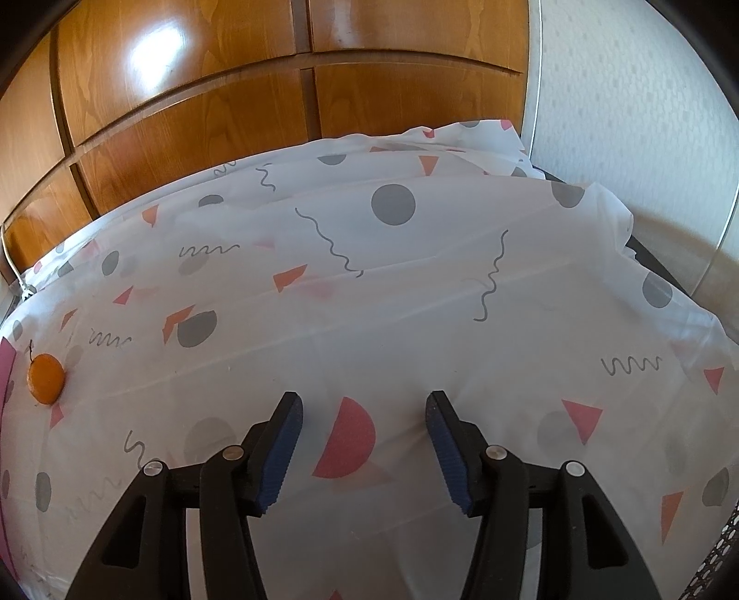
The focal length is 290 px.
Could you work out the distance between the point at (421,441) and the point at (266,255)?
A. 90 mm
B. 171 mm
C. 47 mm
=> B
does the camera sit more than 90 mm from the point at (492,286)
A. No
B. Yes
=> B
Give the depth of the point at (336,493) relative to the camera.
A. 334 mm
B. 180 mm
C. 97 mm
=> C
